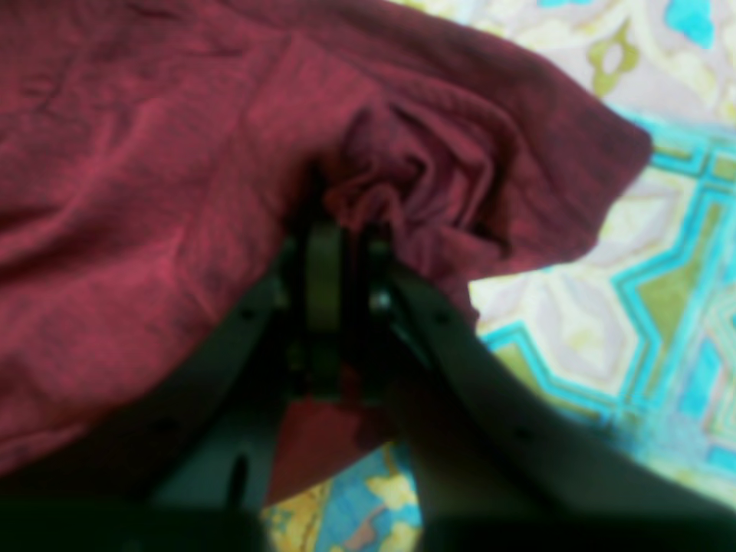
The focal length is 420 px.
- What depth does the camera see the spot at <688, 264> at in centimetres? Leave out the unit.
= 12.5
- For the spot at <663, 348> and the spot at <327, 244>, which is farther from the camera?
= spot at <663, 348>
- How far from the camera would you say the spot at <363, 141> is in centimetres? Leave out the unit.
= 11.7
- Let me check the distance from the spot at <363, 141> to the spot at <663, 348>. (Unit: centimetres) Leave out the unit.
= 10.6
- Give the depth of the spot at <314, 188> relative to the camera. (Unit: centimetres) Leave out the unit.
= 12.2
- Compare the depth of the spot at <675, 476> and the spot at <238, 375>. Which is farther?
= spot at <675, 476>
